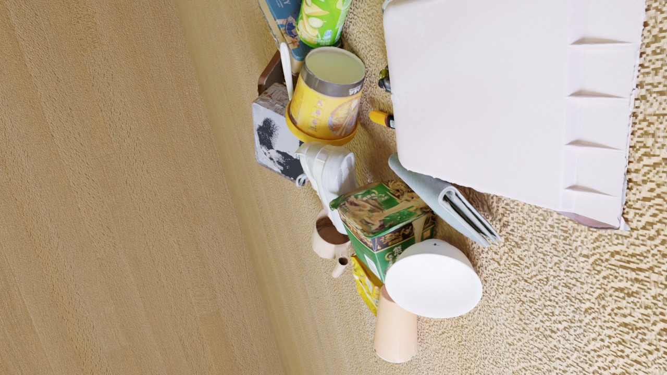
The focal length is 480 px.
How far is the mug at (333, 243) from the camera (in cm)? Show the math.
Endpoints: (316, 218), (348, 263)
Physical size ~ 11.2 cm
Apparent size = sqrt((348 - 316)**2 + (263 - 218)**2) = 55 px
Distance from the camera = focal length * physical size / apparent size = 480 * 11.2 / 55 = 97.7 cm
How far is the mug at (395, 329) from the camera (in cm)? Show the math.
Endpoints: (384, 284), (384, 360)
Physical size ~ 12.7 cm
Apparent size = 360 - 284 = 76 px
Distance from the camera = focal length * physical size / apparent size = 480 * 12.7 / 76 = 80.2 cm
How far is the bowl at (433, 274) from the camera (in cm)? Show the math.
Endpoints: (384, 283), (481, 283)
Physical size ~ 12.5 cm
Apparent size = 481 - 384 = 97 px
Distance from the camera = focal length * physical size / apparent size = 480 * 12.5 / 97 = 61.9 cm
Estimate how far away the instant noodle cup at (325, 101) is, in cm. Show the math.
Endpoints: (326, 46), (326, 143)
Physical size ~ 14.9 cm
Apparent size = 143 - 46 = 97 px
Distance from the camera = focal length * physical size / apparent size = 480 * 14.9 / 97 = 73.7 cm
